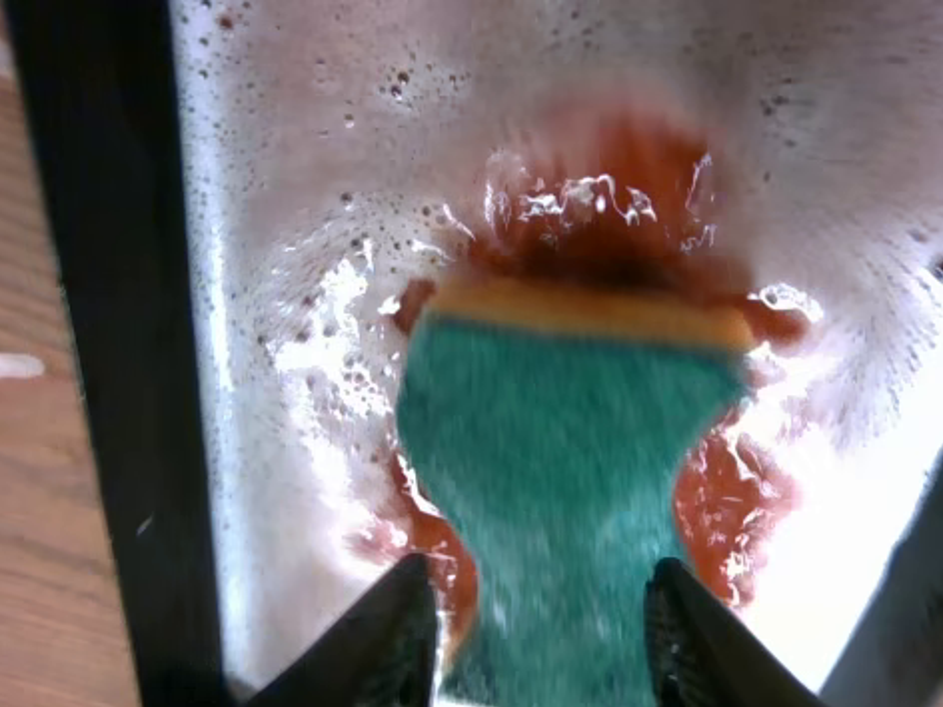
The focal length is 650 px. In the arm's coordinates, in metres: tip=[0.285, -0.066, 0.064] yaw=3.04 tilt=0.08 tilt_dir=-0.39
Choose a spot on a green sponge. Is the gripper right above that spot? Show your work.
Green sponge: at (568, 386)
Going straight down, the gripper lands at: (552, 450)
Gap right in the picture ≈ 0.003 m
Gap up in the picture ≈ 0.014 m
Picture right, in the arm's axes = (cos(yaw), sin(yaw)) = (cos(3.04), sin(3.04)) = (-0.995, 0.101)
Picture up, in the arm's axes = (-sin(yaw), cos(yaw)) = (-0.101, -0.995)
Move = gap right × picture right + gap up × picture up = 0.003 × (-0.995, 0.101) + 0.014 × (-0.101, -0.995) = (-0.004, -0.014) m
Target = tip + move = (0.285, -0.066) + (-0.004, -0.014) = (0.281, -0.080) m
Length of the move = √((-0.004)² + (-0.014)²) = 0.015 m
Lined up (within 0.02 m)? 0.015 < 0.02, so yes
